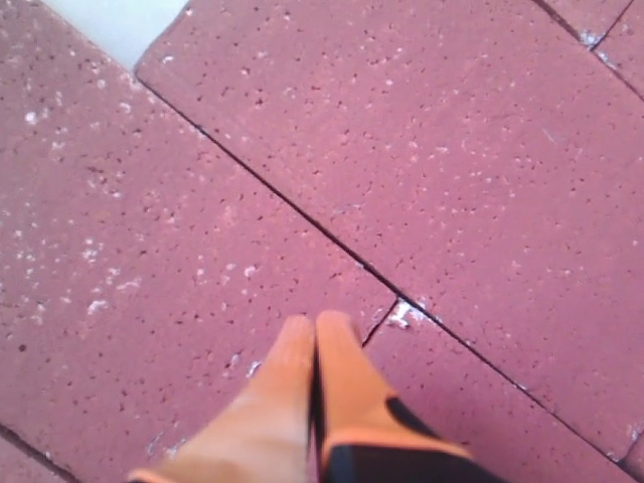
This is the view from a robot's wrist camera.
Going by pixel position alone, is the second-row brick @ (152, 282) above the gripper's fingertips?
Yes.
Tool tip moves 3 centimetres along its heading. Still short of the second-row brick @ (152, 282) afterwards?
Yes.
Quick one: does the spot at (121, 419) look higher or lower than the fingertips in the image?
Lower.
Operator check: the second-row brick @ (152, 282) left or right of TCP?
Left.
